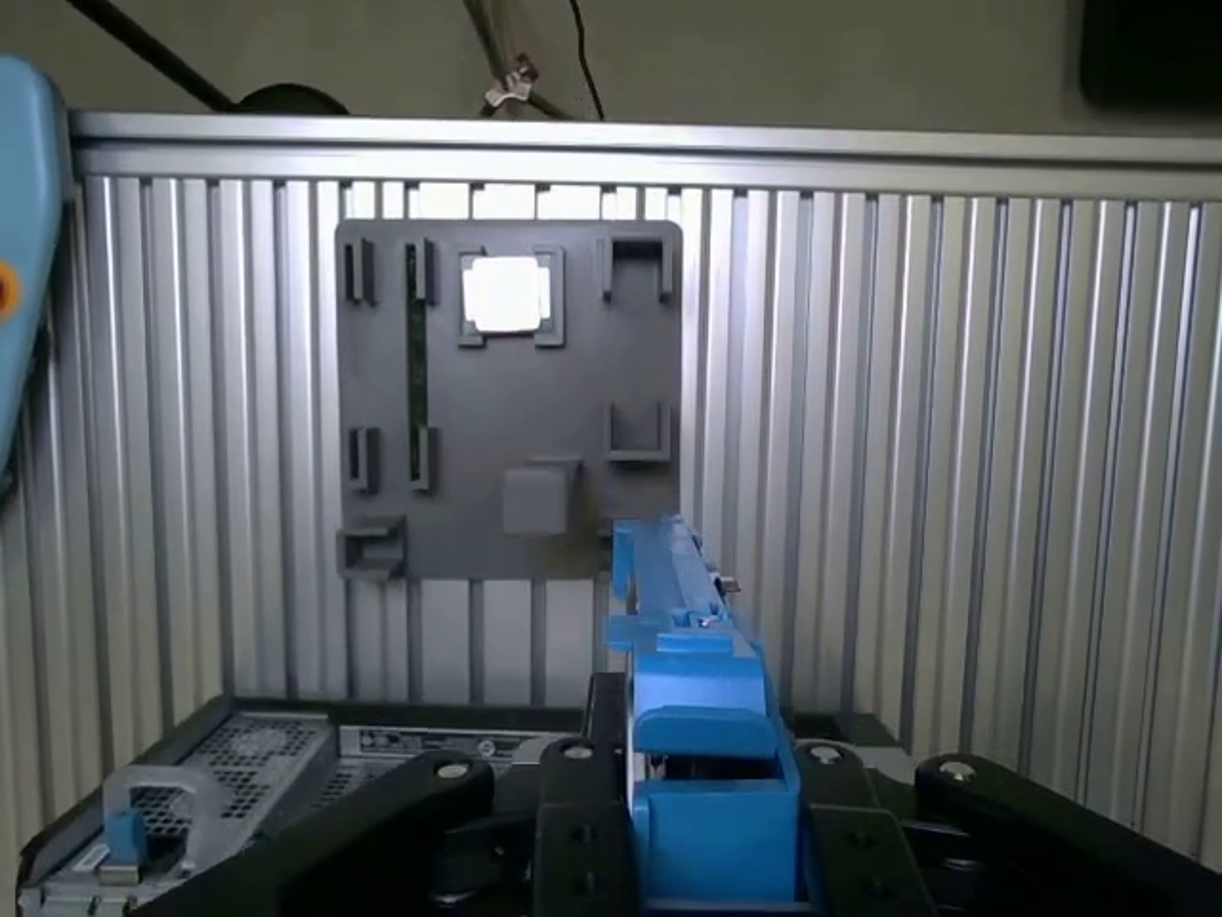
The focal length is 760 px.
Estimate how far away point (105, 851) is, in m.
0.326
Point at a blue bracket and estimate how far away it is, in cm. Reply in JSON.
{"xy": [718, 839], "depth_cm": 9.9}
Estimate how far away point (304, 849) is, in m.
0.088
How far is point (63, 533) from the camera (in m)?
0.459
